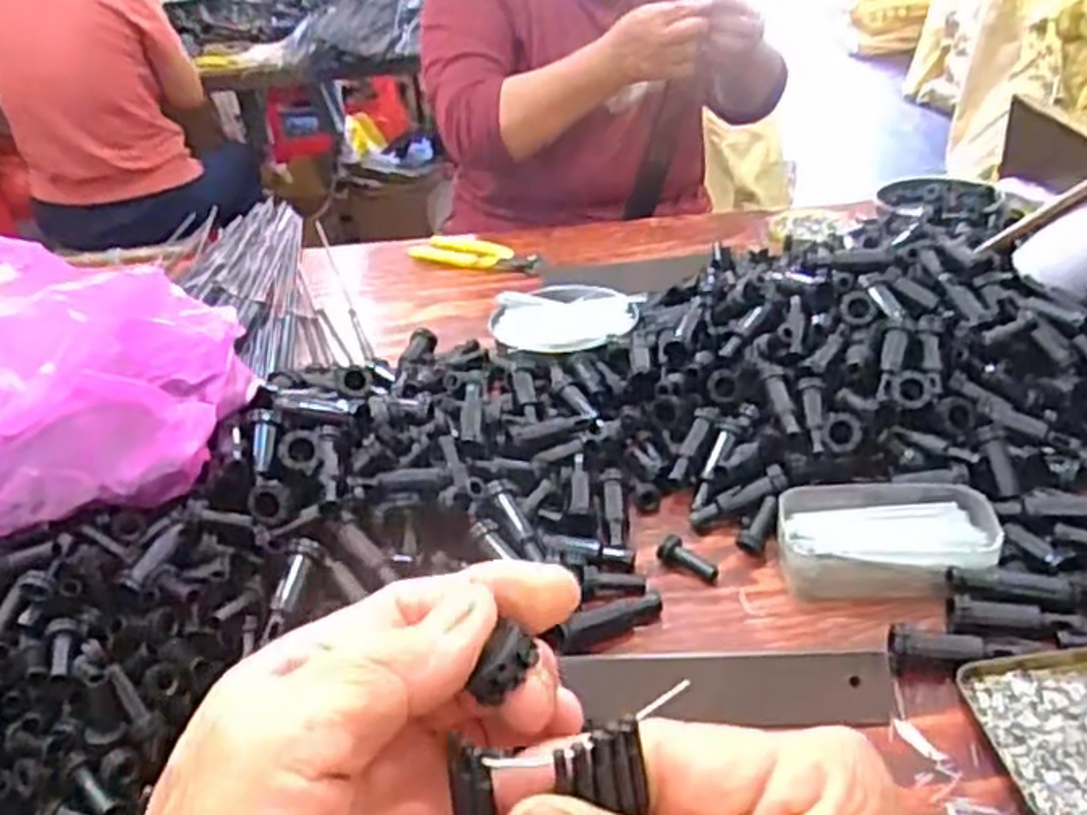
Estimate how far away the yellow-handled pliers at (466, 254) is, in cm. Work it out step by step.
Edges: (408, 252), (540, 261)
True size across the line of sight ≈ 14.5 cm
Size in the image = √((540 − 408)² + (261 − 252)²) = 132 px
Focal length ≈ 960 px
Distance = focal length × true size ÷ size in the image = 960 × 14.5 ÷ 132 = 105.5 cm
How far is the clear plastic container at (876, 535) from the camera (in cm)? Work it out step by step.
Edges: (777, 540), (1004, 540)
True size across the line of sight ≈ 13.5 cm
Size in the image = 1004 − 777 = 227 px
Distance = focal length × true size ÷ size in the image = 960 × 13.5 ÷ 227 = 57.1 cm
